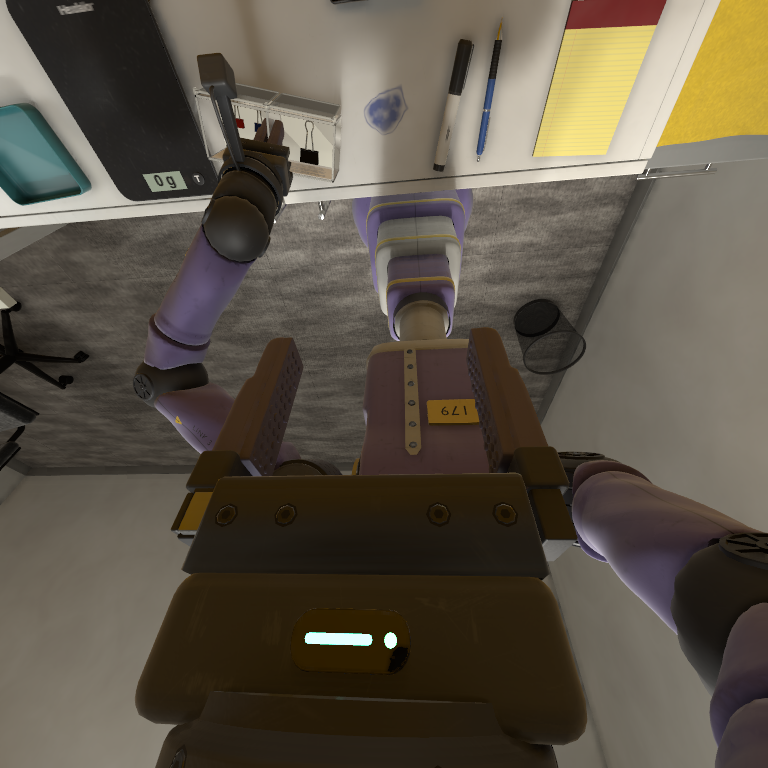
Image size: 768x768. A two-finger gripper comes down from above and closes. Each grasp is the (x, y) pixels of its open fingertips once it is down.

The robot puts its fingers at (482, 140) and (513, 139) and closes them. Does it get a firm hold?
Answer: No

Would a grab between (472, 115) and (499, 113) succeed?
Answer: Yes

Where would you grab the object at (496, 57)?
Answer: [[475, 98], [500, 97]]

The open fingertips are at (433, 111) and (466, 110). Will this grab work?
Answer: Yes

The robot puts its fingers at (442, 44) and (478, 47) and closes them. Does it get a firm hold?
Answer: No

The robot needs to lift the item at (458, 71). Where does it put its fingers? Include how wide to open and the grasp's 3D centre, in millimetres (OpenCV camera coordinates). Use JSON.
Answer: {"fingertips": [[435, 109], [463, 114]], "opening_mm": 39, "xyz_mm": [90, -375, 436]}

